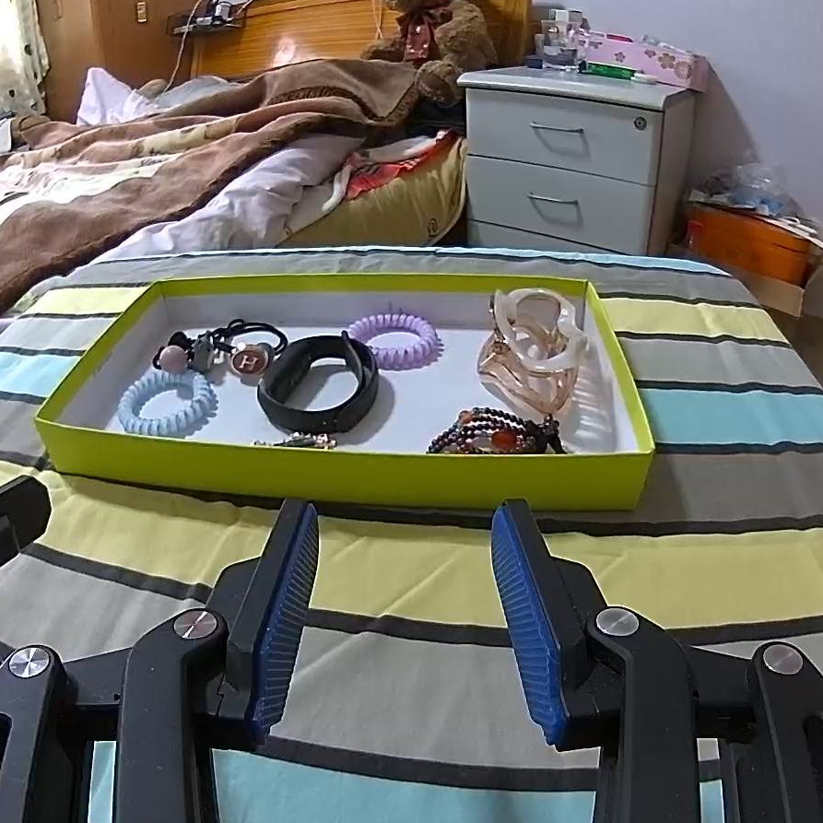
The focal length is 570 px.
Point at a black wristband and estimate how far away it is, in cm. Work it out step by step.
Pixel: (289, 368)
Endpoints: (261, 383), (378, 383)
Size in pixels = 378 - 261 = 117 px
Physical size ~ 5.7 cm
Distance = focal length * physical size / size in pixels = 570 * 5.7 / 117 = 27.8 cm
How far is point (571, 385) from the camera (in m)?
0.257
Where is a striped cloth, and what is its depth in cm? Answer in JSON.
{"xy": [406, 809], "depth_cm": 12.9}
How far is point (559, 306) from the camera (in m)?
0.292
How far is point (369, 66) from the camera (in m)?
1.142
